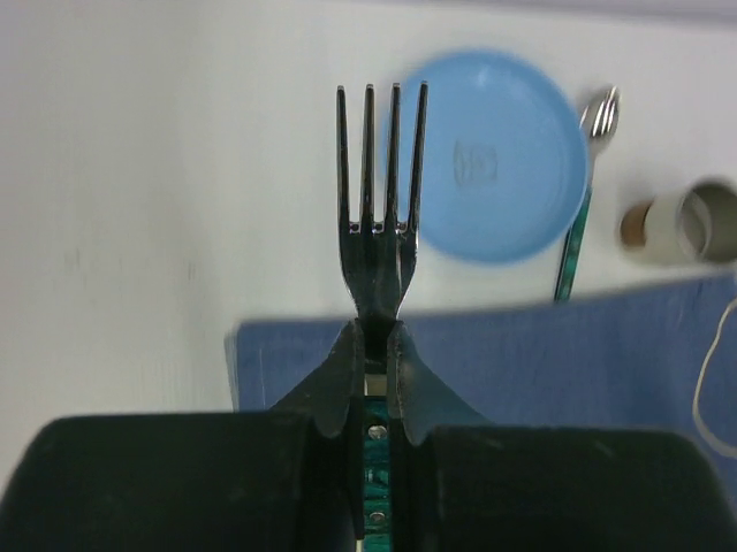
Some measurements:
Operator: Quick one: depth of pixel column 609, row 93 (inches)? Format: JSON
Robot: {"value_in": 17.0}
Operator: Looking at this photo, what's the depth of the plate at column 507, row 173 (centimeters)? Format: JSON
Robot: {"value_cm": 41.7}
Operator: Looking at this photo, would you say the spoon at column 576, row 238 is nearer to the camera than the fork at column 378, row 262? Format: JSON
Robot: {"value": false}
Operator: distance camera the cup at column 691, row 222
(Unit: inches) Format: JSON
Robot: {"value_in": 16.1}
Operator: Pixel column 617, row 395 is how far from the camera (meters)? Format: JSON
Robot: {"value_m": 0.427}
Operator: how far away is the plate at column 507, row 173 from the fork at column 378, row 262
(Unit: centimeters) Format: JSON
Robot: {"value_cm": 32.3}
